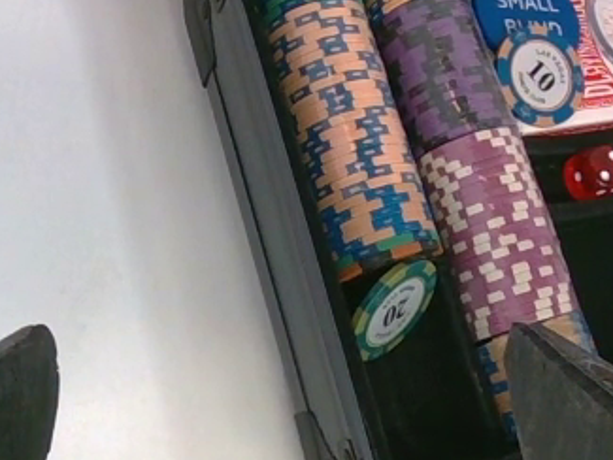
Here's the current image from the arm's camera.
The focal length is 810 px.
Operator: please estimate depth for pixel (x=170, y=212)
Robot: Roughly 11.0 in from the viewpoint.
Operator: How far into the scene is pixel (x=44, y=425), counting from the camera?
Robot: It's about 5.5 in away.
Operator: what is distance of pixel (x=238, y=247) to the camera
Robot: Maybe 11.2 in.
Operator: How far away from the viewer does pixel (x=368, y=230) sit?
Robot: 10.0 in, roughly.
